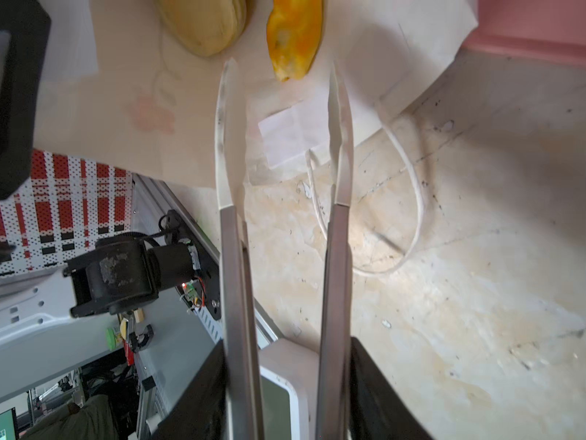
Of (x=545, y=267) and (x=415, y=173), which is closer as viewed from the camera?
(x=545, y=267)

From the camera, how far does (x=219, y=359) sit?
0.07 metres

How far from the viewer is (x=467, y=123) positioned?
0.15 meters

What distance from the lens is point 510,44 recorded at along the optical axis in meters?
0.13

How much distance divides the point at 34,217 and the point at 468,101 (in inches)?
28.12

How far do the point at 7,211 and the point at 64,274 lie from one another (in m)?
0.33

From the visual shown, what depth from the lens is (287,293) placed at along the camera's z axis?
0.27m

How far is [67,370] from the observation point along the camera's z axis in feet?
2.53

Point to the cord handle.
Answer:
[416,182]

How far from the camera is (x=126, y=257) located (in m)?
0.30

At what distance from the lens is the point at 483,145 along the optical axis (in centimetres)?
14.7

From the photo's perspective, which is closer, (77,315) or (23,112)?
(23,112)

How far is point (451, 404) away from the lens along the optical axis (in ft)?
0.58

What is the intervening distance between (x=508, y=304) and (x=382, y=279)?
7.4 cm

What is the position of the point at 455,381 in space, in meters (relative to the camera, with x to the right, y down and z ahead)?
(0.111, 0.103, 0.174)

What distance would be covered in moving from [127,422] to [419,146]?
332.7cm

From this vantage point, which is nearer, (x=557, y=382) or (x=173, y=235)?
(x=557, y=382)

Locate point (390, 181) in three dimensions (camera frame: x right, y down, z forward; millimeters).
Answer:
(72, -27, 185)
